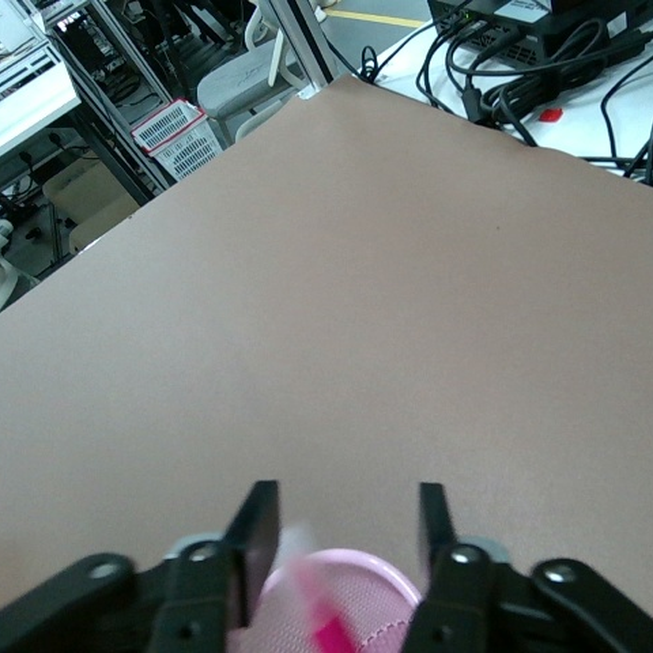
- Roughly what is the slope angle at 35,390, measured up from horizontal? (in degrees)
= 0
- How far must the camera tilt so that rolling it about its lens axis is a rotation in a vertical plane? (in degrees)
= 41
